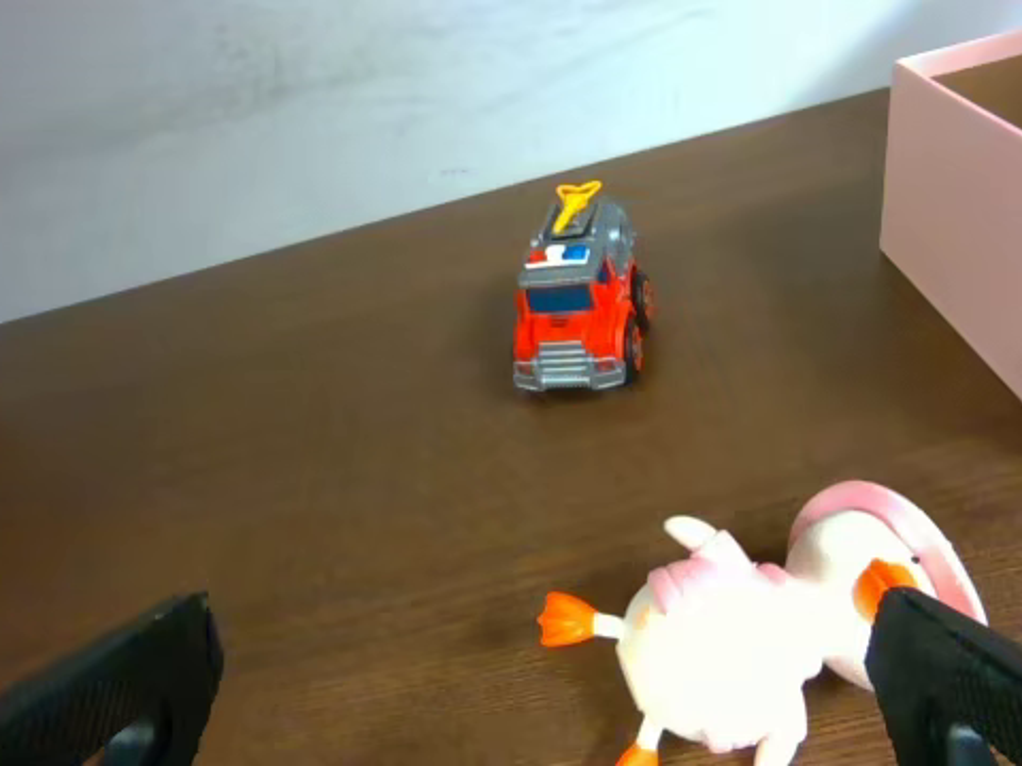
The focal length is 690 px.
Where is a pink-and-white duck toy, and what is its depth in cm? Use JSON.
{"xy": [733, 626], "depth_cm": 19.2}
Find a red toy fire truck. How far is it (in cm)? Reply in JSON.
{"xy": [586, 307], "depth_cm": 32.5}
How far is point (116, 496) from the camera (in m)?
0.386
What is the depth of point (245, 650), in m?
0.282
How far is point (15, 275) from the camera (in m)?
0.609
